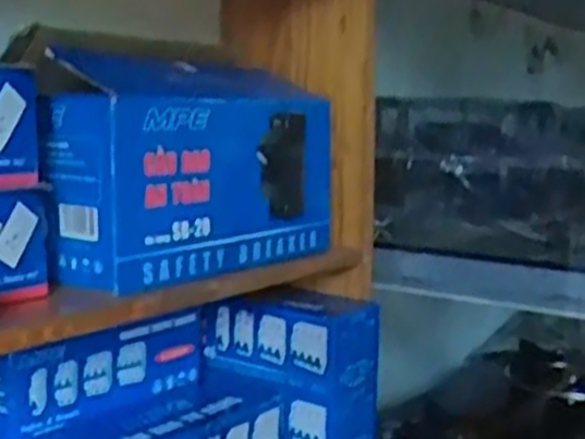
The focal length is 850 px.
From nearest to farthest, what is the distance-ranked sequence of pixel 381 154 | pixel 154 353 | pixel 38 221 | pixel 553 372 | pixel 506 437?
1. pixel 38 221
2. pixel 154 353
3. pixel 381 154
4. pixel 506 437
5. pixel 553 372

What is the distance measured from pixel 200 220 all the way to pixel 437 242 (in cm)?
45.6

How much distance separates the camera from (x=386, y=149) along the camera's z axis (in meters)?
0.98

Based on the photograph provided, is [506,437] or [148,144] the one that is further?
[506,437]

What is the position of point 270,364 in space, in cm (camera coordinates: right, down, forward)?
(-2.2, 14.9, 87.5)

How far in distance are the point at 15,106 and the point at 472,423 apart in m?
0.82

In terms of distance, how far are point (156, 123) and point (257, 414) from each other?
0.31 m

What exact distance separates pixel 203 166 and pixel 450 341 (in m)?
1.00

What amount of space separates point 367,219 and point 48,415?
39.2 centimetres

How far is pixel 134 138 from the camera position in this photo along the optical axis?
2.191ft

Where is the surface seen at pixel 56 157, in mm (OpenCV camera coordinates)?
(-190, -50, 686)

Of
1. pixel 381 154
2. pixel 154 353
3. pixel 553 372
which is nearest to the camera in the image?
pixel 154 353

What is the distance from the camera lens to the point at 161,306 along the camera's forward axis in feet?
2.20

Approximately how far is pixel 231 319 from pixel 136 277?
9.73 inches

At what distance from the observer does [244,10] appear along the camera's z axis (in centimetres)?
103.3

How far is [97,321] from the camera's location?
0.62 meters

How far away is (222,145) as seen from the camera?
743 millimetres

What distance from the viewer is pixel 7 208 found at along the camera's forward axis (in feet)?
2.01

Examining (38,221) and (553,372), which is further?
(553,372)

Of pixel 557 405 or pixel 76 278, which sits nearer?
pixel 76 278

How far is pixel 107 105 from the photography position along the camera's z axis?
65.5 cm

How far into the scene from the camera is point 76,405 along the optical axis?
0.75 m

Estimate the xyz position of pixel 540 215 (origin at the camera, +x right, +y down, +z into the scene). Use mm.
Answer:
(280, -5, 949)
